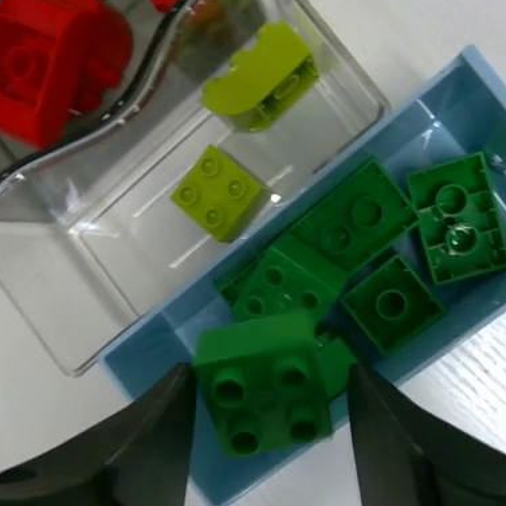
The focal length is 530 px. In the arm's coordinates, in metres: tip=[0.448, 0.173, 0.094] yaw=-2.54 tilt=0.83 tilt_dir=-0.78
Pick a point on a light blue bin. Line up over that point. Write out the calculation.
Light blue bin: pixel (463, 114)
Where the gripper would land: (271, 375)
Gap right in the image ≈ 0.061 m
Gap up in the image ≈ 0.088 m
Image right, in the arm's axes = (cos(yaw), sin(yaw)) = (cos(-2.54), sin(-2.54)) = (-0.824, -0.566)
Image up, in the arm's axes = (-sin(yaw), cos(yaw)) = (0.566, -0.824)
Move = gap right · image right + gap up · image up = 0.061 · (-0.824, -0.566) + 0.088 · (0.566, -0.824) = (0.000, -0.107) m
Goal = tip + move = (0.448, 0.173) + (0.000, -0.107) = (0.448, 0.066) m
Length of the move = √(0.000² + (-0.107)²) = 0.107 m
Lined up before moving (within 0.02 m)? 0.107 ≥ 0.02, so no
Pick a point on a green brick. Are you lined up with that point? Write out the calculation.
Green brick: pixel (463, 238)
Where the gripper would land: (271, 375)
Gap right in the image ≈ 0.063 m
Gap up in the image ≈ 0.043 m
Image right, in the arm's axes = (cos(yaw), sin(yaw)) = (cos(-2.54), sin(-2.54)) = (-0.824, -0.566)
Image up, in the arm's axes = (-sin(yaw), cos(yaw)) = (0.566, -0.824)
Move = gap right · image right + gap up · image up = 0.063 · (-0.824, -0.566) + 0.043 · (0.566, -0.824) = (-0.028, -0.071) m
Goal = tip + move = (0.448, 0.173) + (-0.028, -0.071) = (0.420, 0.102) m
Length of the move = √((-0.028)² + (-0.071)²) = 0.076 m
Lined up (within 0.02 m)? 0.076 ≥ 0.02, so no
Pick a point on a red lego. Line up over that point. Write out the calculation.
Red lego: pixel (58, 50)
Where the gripper would land: (271, 375)
Gap right in the image ≈ -0.095 m
Gap up in the image ≈ 0.119 m
Image right, in the arm's axes = (cos(yaw), sin(yaw)) = (cos(-2.54), sin(-2.54)) = (-0.824, -0.566)
Image up, in the arm's axes = (-sin(yaw), cos(yaw)) = (0.566, -0.824)
Move = gap right · image right + gap up · image up = -0.095 · (-0.824, -0.566) + 0.119 · (0.566, -0.824) = (0.146, -0.044) m
Goal = tip + move = (0.448, 0.173) + (0.146, -0.044) = (0.594, 0.129) m
Length of the move = √(0.146² + (-0.044)²) = 0.152 m
Lined up before moving (within 0.02 m)? 0.152 ≥ 0.02, so no
